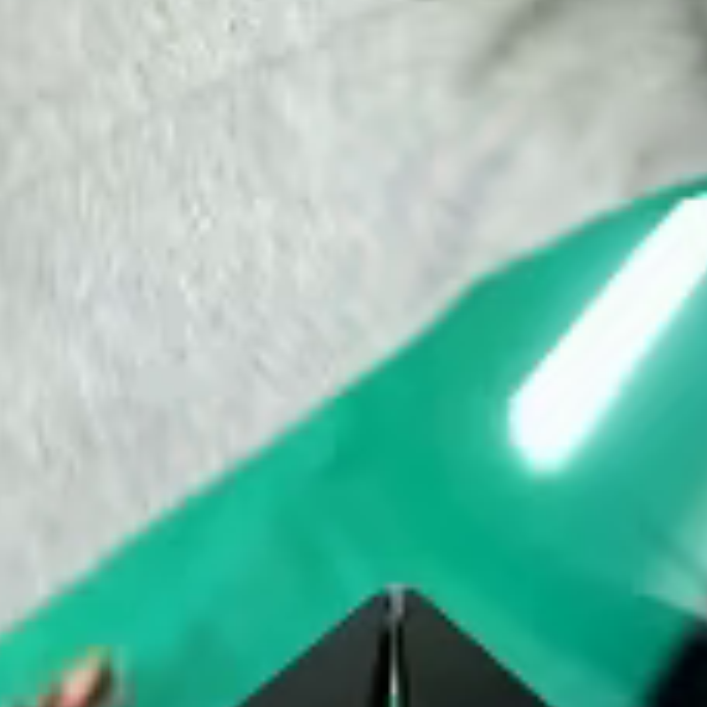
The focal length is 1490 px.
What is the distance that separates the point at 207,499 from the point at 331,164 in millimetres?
94

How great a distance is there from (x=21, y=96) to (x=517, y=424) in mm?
201

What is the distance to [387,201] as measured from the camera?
0.41 metres

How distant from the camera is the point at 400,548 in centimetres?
42.3

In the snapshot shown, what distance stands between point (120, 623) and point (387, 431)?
0.10 m

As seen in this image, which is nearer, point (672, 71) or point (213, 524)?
point (213, 524)

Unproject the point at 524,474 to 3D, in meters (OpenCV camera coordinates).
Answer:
(0.054, 0.038, 0.466)

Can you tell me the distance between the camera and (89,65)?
13.23 inches

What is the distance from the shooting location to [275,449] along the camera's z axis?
386 millimetres

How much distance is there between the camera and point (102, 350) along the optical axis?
1.125ft

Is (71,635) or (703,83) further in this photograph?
(703,83)

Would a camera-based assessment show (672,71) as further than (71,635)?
Yes

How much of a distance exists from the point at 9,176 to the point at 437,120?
14.5 cm

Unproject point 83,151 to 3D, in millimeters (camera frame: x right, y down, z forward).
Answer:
(-60, -45, 336)

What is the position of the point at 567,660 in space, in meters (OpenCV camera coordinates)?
(0.071, 0.102, 0.488)

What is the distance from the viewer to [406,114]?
0.41m

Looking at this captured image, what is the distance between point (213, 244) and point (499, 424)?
12.9 centimetres

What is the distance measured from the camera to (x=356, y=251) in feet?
1.32

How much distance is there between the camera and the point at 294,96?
38.3cm

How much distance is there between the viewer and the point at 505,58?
0.45 meters

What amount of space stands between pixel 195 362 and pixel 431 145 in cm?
10.4
